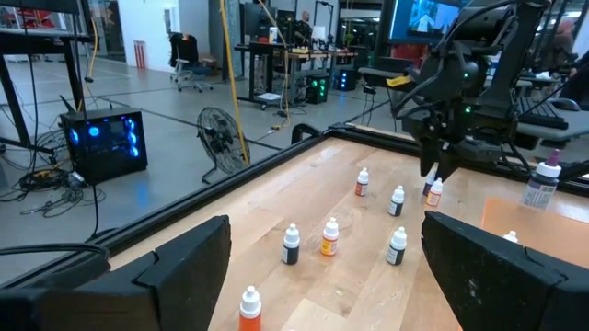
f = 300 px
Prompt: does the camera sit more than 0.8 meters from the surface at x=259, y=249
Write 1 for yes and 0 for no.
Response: 0

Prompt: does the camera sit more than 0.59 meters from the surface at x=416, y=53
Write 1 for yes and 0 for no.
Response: 1

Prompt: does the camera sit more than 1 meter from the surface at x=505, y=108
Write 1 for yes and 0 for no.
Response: 0

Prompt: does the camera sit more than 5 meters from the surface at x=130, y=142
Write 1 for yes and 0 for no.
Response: 0

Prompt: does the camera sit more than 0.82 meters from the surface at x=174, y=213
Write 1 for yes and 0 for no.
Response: 0

